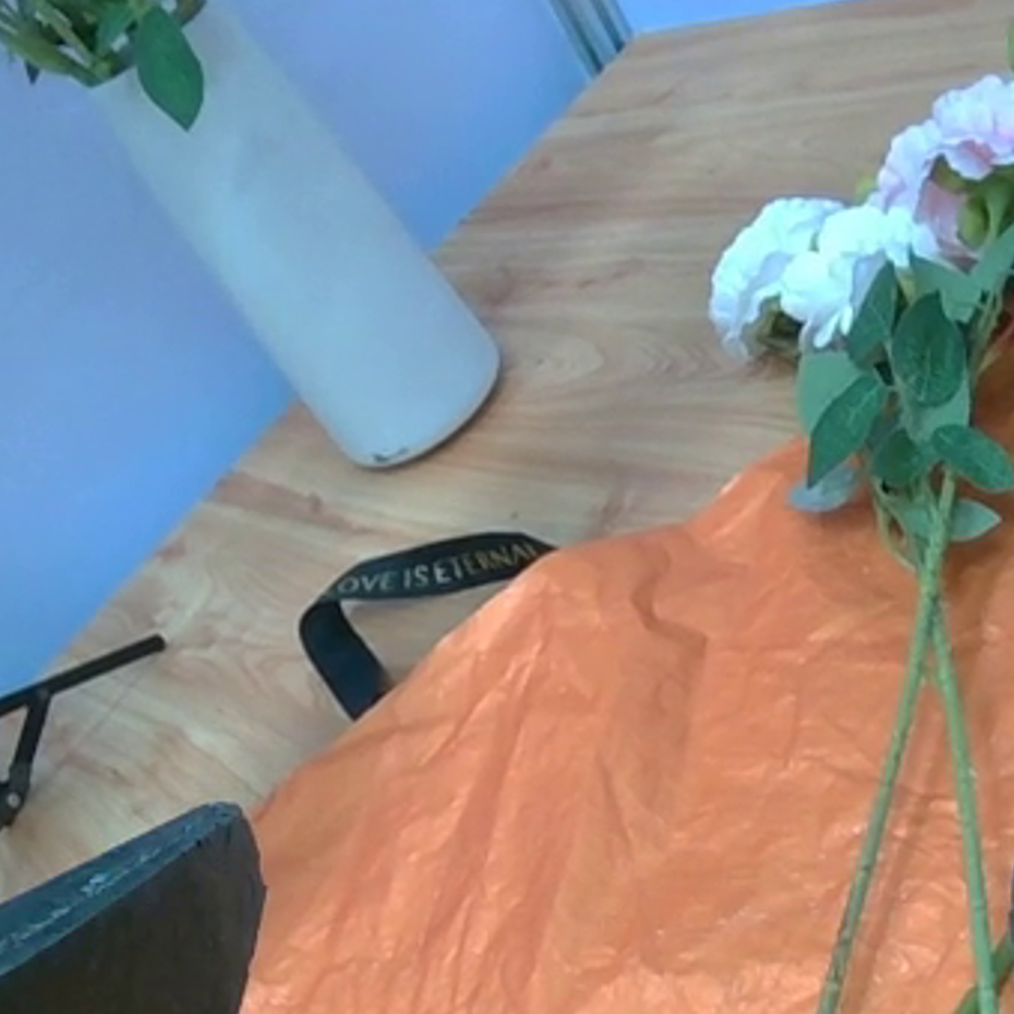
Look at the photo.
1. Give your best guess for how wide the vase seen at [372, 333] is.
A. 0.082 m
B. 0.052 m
A
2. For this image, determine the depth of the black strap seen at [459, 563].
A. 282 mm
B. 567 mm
B
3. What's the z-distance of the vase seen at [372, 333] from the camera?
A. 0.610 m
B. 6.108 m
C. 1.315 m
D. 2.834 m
A
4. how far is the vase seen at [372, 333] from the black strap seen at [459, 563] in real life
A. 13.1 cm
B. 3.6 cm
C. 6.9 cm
A
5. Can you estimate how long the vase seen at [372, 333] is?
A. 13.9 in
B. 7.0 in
B
